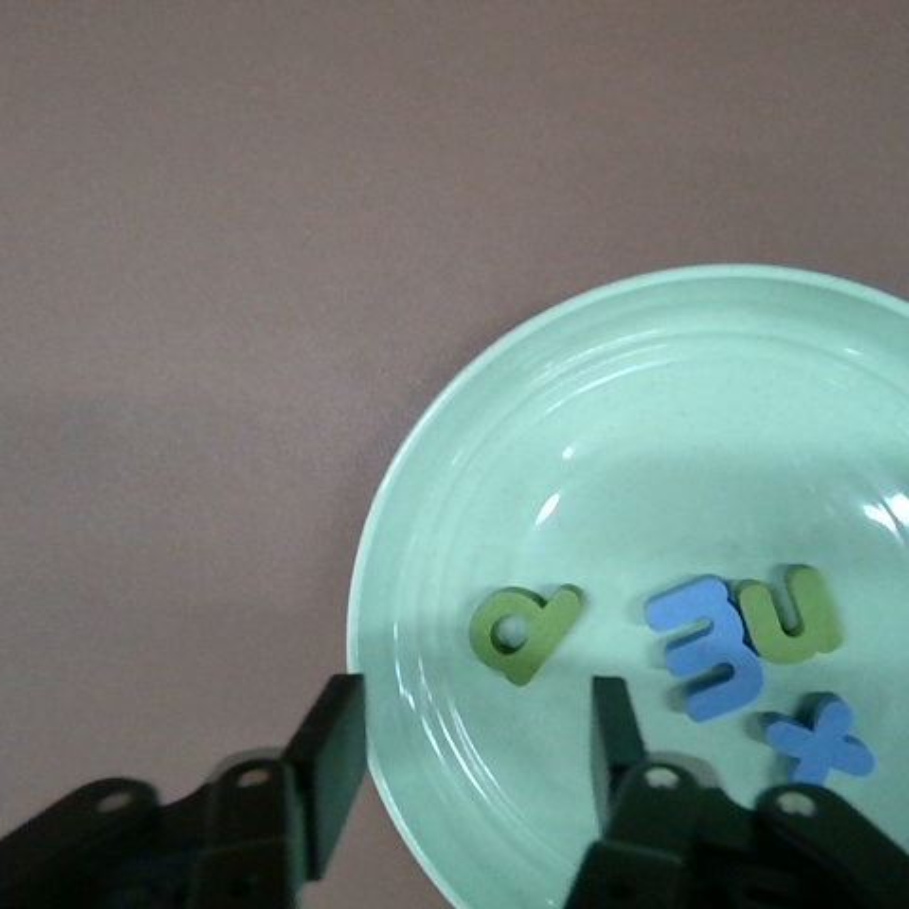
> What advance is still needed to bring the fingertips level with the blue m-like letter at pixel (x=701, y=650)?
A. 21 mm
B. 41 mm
B
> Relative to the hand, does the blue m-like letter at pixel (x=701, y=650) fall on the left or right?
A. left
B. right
B
